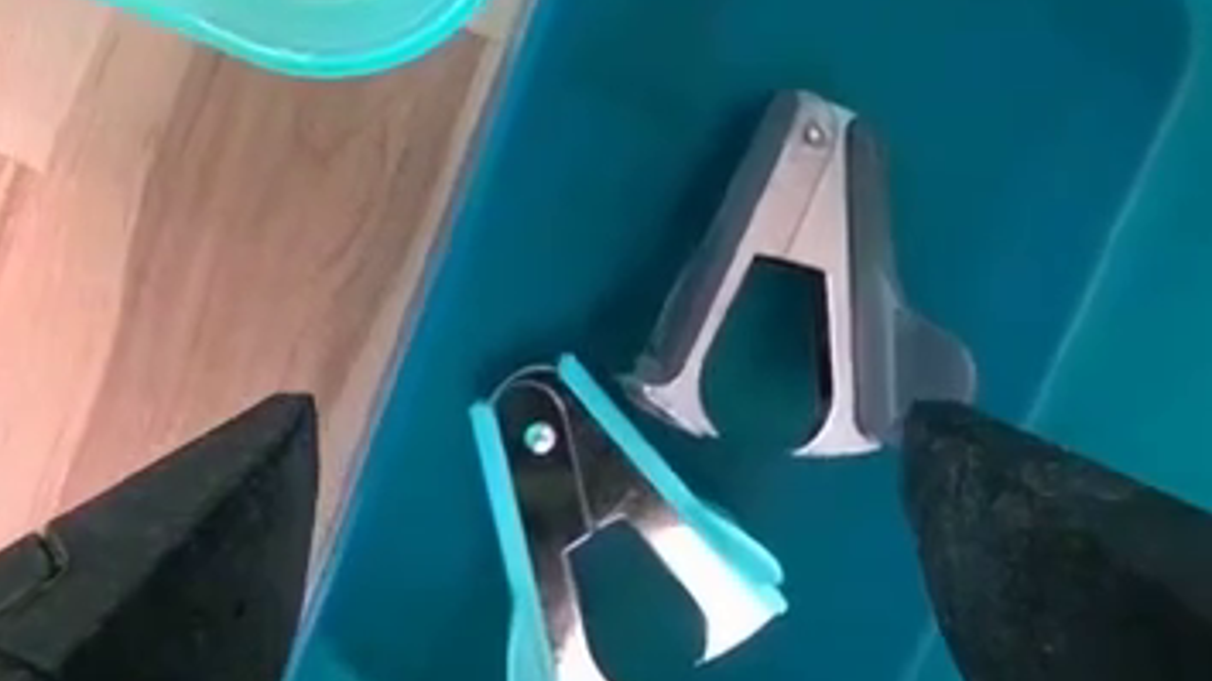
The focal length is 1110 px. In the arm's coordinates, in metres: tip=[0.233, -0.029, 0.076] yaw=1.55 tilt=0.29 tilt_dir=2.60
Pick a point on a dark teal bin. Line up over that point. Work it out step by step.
Dark teal bin: at (1193, 131)
Where the gripper would land: (506, 348)
Error right in the image ≈ 0.117 m
Error up in the image ≈ 0.036 m
Image right, in the arm's axes = (cos(yaw), sin(yaw)) = (cos(1.55), sin(1.55)) = (0.021, 1.000)
Image up, in the arm's axes = (-sin(yaw), cos(yaw)) = (-1.000, 0.021)
Move = error right * image right + error up * image up = 0.117 * (0.021, 1.000) + 0.036 * (-1.000, 0.021) = (-0.034, 0.118) m
Target = tip + move = (0.233, -0.029) + (-0.034, 0.118) = (0.199, 0.089) m
Distance to move = sqrt((-0.034)^2 + 0.118^2) = 0.123 m
Lined up already (within 0.02 m)? 0.123 >= 0.02, so no
